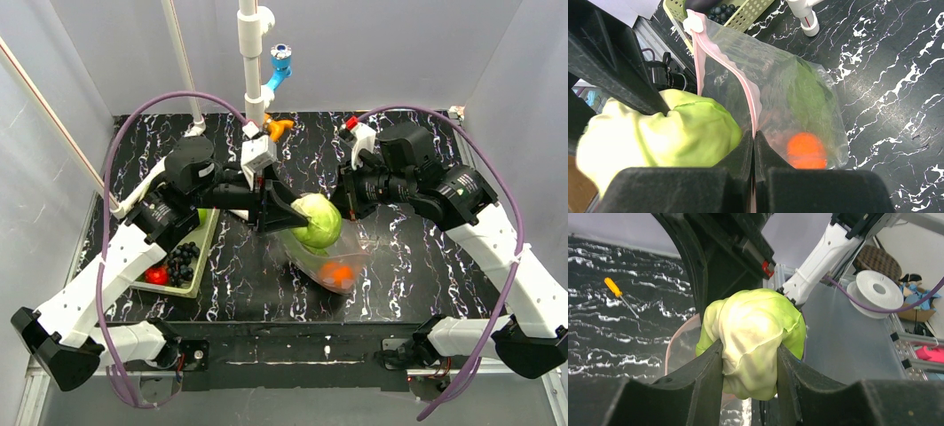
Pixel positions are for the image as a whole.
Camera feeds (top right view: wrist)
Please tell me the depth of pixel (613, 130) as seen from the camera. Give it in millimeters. 102 mm
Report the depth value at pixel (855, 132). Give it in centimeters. 39.7 cm
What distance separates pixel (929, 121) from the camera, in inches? 13.6 in
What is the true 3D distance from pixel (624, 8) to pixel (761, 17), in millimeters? 488 mm
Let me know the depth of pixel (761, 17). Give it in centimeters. 48.8 cm
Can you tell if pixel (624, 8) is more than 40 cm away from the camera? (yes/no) yes
